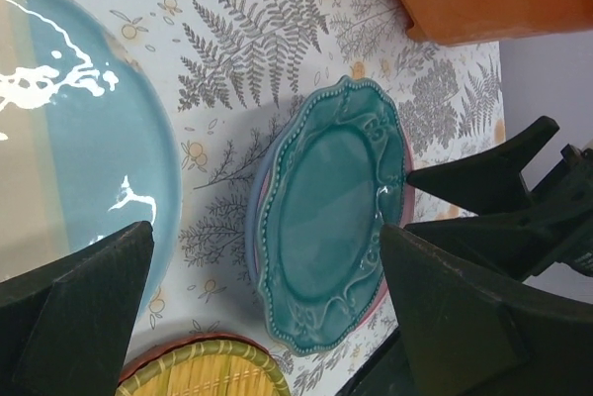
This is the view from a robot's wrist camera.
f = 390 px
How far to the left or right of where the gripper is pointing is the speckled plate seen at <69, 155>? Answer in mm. It's 96 mm to the left.
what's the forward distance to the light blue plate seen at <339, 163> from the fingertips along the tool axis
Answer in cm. 12 cm along the approach axis.
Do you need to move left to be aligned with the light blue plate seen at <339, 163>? No.
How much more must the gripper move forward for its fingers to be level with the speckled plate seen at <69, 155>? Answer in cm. Approx. 5 cm.
